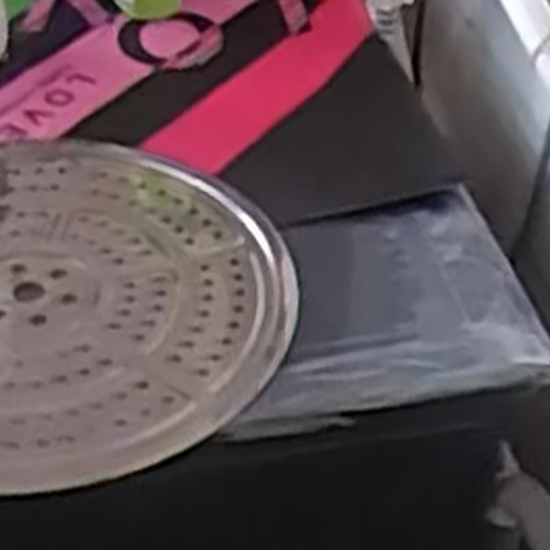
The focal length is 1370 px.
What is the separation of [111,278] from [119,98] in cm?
16.8

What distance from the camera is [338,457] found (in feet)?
2.338

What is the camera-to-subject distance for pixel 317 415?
2.240ft

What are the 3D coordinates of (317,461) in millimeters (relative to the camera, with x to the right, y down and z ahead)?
(22, 97, 710)

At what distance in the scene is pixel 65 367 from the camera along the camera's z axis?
0.695 m

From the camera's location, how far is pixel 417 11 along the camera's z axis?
35.24 inches

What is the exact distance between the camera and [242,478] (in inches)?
27.56

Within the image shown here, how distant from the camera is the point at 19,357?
0.698 metres

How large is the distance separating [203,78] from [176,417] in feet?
0.952

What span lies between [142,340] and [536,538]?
0.813 ft

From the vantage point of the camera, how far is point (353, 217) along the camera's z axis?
0.794 m

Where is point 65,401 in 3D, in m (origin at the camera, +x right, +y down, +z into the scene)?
(-0.103, 0.062, 0.673)

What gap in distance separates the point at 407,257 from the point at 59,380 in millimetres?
213

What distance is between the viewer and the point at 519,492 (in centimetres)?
75.7

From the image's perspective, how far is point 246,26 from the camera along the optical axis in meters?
0.948

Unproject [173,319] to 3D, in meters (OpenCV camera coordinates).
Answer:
(-0.054, 0.024, 0.724)
